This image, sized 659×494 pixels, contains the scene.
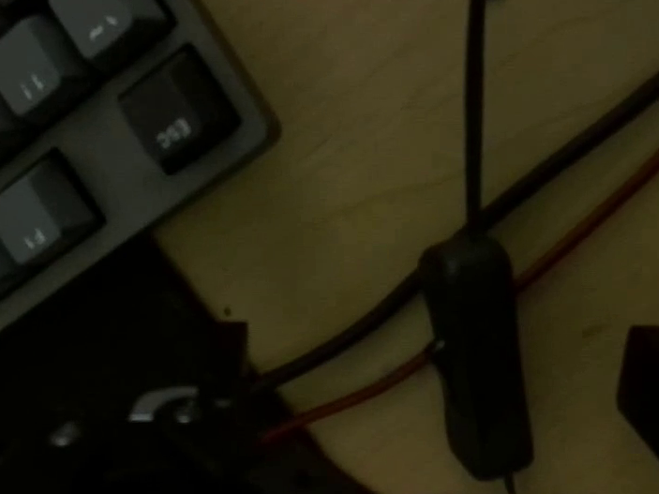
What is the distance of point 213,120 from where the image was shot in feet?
0.447

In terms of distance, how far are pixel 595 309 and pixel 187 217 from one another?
4.15 inches

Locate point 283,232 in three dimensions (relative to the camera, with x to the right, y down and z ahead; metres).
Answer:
(-0.012, -0.004, 0.175)

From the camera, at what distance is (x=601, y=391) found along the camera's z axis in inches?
6.91

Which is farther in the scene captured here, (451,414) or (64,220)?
(451,414)

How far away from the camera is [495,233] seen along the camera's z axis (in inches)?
6.66

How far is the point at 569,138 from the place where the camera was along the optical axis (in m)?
0.162

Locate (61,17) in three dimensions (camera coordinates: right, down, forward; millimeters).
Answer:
(-52, -45, 135)

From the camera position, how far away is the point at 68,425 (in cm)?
10.6

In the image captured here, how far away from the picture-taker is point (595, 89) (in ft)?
0.519

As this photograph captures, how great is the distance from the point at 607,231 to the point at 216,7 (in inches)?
4.21

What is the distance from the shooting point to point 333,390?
18.4 centimetres

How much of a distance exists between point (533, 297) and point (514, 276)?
0.020 meters

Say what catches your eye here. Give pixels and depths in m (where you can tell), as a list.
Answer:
- thin cord (476, 69)
- black cable (621, 119)
- red cable (650, 169)
- black in-line switch (480, 369): 0.156 m

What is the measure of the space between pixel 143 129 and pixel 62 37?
0.026 meters

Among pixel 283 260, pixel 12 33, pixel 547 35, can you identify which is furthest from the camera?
pixel 283 260

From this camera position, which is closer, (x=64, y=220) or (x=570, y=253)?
(x=64, y=220)

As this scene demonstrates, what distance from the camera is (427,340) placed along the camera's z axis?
0.178 metres
